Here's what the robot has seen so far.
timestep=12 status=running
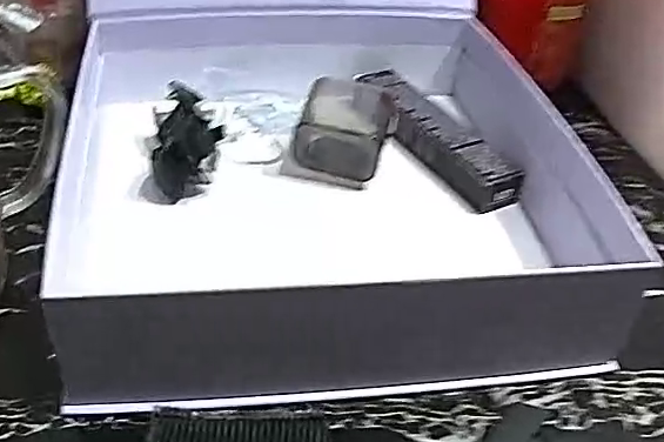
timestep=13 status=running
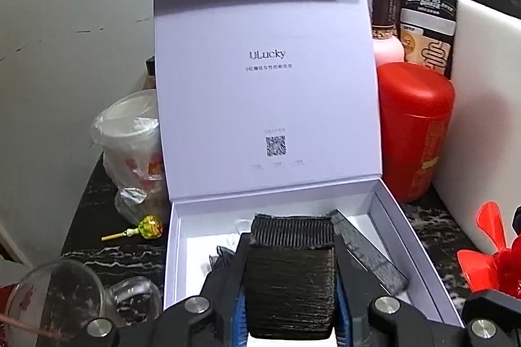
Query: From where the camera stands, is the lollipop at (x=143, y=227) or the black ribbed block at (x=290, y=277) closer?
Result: the black ribbed block
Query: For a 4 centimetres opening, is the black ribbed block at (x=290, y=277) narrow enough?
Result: yes
